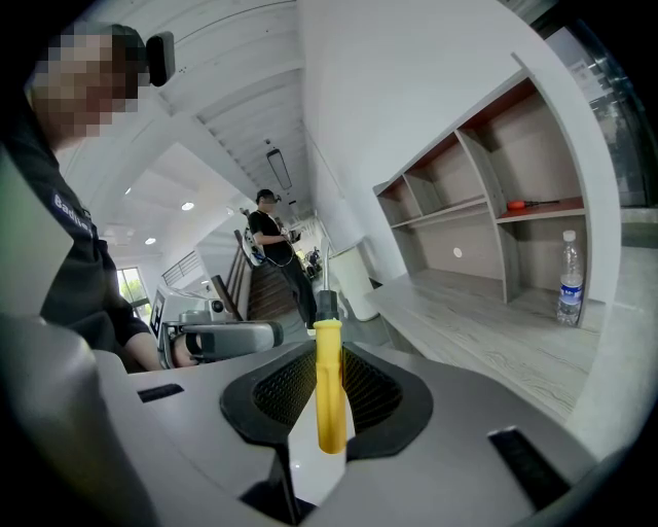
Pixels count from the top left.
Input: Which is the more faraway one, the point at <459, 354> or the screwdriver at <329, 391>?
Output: The point at <459, 354>, it's more distant.
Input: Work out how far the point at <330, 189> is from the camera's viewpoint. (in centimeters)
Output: I'd estimate 200 cm.
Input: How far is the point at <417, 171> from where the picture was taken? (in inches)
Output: Around 21 in.
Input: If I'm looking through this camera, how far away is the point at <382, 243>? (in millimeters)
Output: It's 1370 mm away.
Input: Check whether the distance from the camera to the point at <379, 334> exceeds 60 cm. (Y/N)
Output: Y
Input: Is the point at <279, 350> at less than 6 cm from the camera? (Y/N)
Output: N
